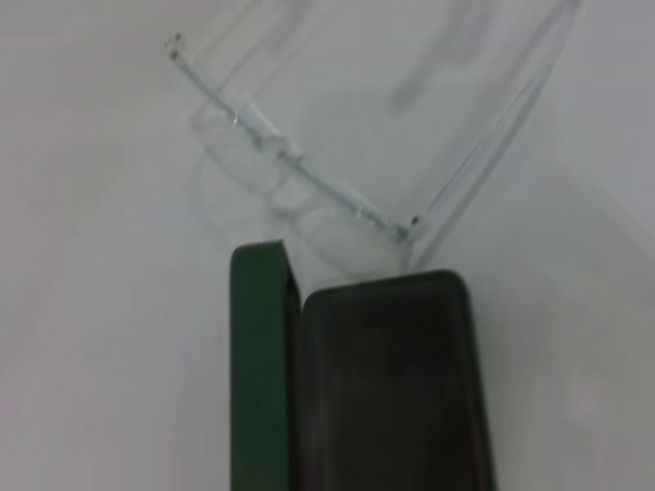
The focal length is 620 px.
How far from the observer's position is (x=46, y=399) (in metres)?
0.288

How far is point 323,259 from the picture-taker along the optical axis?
26.0 cm

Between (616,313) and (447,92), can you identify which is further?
(447,92)

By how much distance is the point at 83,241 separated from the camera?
30.8cm

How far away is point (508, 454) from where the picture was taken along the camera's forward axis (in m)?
0.212

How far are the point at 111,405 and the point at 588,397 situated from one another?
0.633 feet

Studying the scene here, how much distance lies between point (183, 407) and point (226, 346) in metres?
0.031

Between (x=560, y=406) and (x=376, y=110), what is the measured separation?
14.0cm

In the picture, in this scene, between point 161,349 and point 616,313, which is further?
point 161,349

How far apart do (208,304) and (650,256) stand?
173mm

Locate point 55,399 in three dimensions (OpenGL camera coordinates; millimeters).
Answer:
(-120, -68, -286)

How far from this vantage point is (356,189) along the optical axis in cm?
26.4

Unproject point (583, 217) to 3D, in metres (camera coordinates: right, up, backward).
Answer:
(0.095, 0.011, -0.227)

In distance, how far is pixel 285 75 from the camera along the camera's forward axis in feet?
0.969

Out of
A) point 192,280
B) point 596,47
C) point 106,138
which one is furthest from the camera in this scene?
point 106,138

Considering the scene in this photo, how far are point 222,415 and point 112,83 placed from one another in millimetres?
188

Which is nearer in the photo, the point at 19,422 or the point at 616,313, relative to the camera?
the point at 616,313

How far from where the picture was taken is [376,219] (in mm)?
257

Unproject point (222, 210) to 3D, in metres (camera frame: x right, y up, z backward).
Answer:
(-0.045, 0.018, -0.285)

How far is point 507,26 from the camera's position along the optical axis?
0.262m

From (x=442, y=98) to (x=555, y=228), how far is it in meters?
0.073

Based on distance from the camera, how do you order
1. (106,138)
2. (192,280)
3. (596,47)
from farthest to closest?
(106,138)
(192,280)
(596,47)

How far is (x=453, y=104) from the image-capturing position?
0.260 m
